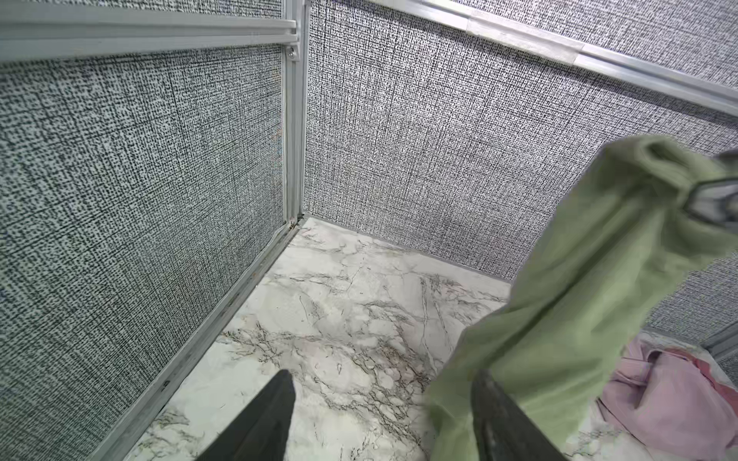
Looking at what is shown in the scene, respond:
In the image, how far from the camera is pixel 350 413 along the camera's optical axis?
1.286 feet

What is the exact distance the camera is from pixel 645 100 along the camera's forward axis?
1.521 ft

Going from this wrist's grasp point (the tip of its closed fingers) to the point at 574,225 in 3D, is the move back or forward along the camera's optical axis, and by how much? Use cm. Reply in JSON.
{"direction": "forward", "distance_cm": 9.4}

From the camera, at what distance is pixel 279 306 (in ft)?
1.618

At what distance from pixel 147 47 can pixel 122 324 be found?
309mm

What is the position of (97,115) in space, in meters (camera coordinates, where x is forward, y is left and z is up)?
(0.248, 0.271, 0.109)

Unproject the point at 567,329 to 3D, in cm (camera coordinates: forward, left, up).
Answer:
(18.6, -13.6, -6.3)

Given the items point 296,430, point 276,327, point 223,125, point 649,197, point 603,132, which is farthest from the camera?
point 603,132

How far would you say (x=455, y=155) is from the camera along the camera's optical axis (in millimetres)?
586

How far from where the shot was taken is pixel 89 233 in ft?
0.884

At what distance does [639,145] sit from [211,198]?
1.697ft

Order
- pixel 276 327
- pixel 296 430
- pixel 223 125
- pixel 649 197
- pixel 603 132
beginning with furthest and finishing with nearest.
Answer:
1. pixel 603 132
2. pixel 276 327
3. pixel 223 125
4. pixel 296 430
5. pixel 649 197

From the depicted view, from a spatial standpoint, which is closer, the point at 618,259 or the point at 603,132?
the point at 618,259

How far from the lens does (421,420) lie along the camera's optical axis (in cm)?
40.6

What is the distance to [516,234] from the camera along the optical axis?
2.174 feet

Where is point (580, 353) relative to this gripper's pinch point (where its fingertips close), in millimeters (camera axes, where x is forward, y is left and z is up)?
(93, -147, -29)

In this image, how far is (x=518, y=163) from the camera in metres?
0.569

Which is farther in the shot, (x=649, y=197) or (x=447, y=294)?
(x=447, y=294)

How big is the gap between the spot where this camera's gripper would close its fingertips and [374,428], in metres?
0.364

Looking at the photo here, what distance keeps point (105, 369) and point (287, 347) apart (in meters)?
0.223

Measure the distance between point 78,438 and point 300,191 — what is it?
0.539 m

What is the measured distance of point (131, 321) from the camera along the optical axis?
13.56 inches

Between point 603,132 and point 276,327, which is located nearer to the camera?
point 276,327

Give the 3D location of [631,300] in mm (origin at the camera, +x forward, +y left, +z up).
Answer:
(177, -173, -41)

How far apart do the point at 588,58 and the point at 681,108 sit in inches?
8.23

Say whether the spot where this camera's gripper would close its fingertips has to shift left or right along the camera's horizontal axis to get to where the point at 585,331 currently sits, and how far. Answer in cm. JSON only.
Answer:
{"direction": "right", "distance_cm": 14.7}

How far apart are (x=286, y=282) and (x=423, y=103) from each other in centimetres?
45.0
